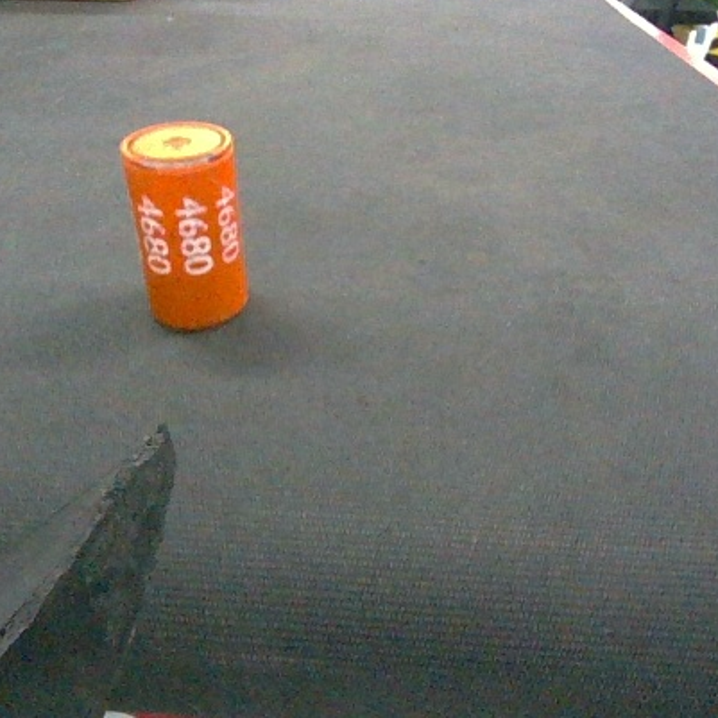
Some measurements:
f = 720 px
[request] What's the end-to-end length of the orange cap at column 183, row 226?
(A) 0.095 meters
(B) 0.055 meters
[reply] A
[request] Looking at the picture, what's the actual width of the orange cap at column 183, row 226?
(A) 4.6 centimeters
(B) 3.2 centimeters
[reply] A
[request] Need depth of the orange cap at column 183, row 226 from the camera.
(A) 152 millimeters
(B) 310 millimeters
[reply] B
